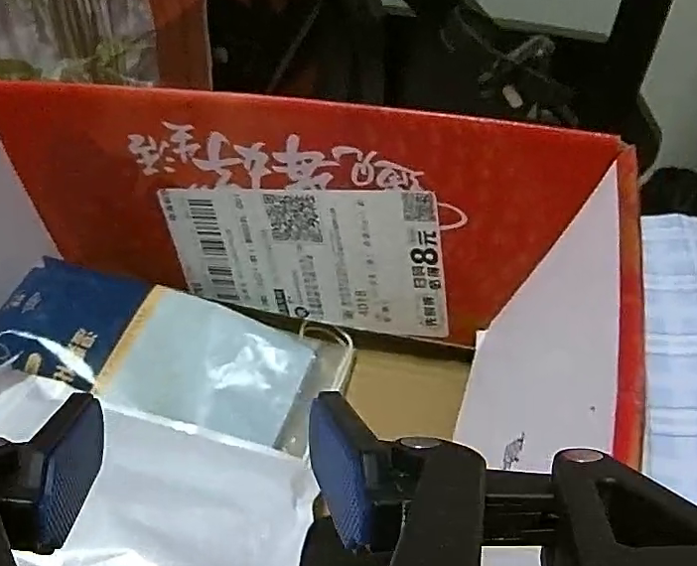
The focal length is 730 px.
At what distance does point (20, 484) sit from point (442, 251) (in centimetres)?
24.0

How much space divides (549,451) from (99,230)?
25.4cm

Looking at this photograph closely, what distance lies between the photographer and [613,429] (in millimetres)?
175

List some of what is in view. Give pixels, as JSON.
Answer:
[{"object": "pouch", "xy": [179, 512]}]

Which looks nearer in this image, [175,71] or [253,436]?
[253,436]

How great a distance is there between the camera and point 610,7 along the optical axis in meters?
1.077

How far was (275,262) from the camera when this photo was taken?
33.9 cm

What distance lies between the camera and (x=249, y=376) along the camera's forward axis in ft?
1.058

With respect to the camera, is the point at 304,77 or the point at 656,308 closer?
the point at 656,308

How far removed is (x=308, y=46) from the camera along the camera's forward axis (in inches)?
41.57

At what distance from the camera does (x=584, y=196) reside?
0.276 meters

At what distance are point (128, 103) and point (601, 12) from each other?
99.6cm

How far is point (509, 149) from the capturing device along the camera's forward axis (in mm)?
273

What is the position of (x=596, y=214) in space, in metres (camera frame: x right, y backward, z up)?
(0.090, -0.258, 0.023)

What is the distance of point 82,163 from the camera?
33.7 centimetres

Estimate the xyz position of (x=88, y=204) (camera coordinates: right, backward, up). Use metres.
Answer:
(-0.128, -0.353, 0.039)

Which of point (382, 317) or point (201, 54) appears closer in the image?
point (382, 317)
